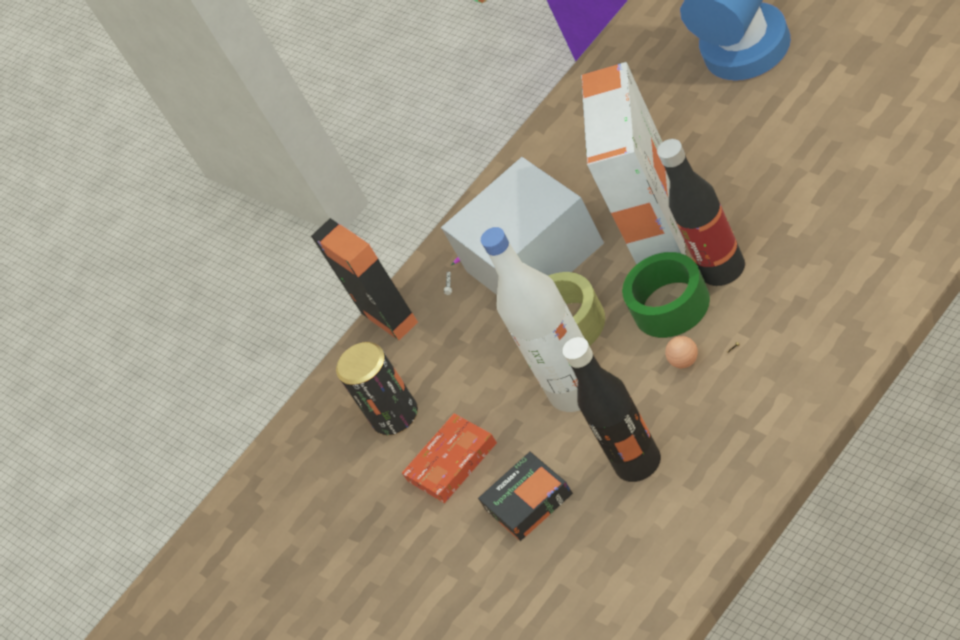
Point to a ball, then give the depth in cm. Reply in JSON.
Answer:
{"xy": [681, 352], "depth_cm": 269.6}

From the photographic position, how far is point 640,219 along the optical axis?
2.76 metres

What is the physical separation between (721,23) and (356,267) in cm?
59.4

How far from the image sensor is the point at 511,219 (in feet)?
9.39

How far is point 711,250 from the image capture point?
2.73 metres

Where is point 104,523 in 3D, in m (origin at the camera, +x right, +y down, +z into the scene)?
(-0.708, 0.384, 4.126)

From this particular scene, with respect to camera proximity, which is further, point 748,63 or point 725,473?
point 748,63

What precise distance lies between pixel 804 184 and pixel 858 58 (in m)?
0.22

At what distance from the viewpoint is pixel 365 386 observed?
2.75 meters

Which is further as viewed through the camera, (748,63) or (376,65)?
(376,65)

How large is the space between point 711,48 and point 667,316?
47.2 cm

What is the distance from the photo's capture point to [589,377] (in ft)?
8.25

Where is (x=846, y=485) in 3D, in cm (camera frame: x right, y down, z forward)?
(59.7, 27.0, 356.4)

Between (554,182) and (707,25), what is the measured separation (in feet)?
1.02

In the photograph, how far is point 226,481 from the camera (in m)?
2.89

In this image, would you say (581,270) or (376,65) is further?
(376,65)

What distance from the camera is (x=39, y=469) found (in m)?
4.28

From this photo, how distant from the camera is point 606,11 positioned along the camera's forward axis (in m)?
4.19
